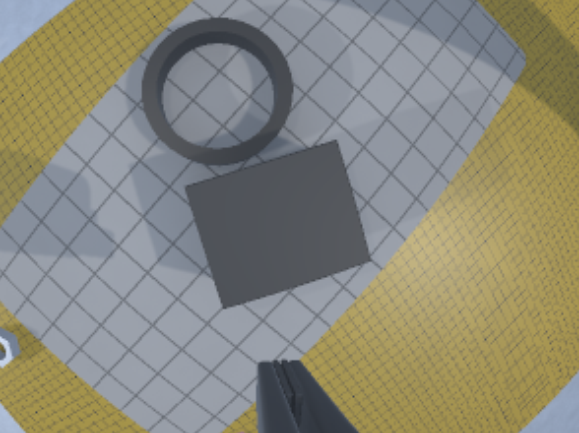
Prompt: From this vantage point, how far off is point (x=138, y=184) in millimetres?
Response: 260 mm

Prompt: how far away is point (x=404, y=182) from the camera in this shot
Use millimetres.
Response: 287 mm

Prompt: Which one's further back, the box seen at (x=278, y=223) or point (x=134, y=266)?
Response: Point (x=134, y=266)

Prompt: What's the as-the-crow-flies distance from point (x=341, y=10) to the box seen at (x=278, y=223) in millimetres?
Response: 171 mm

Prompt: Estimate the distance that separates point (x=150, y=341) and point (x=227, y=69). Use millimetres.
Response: 198 mm

